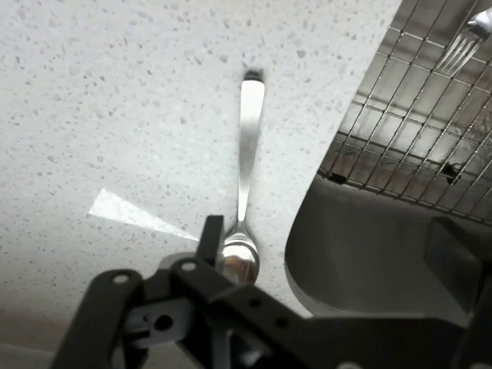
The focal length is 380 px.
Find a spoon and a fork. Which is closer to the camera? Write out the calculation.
Spoon: pixel (240, 249), depth ≈ 26.0 cm
Fork: pixel (478, 28), depth ≈ 38.3 cm
Depths: 26.0 < 38.3
Answer: spoon
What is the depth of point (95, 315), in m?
0.09
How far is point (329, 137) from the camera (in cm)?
22.2
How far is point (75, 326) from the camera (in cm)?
8.9
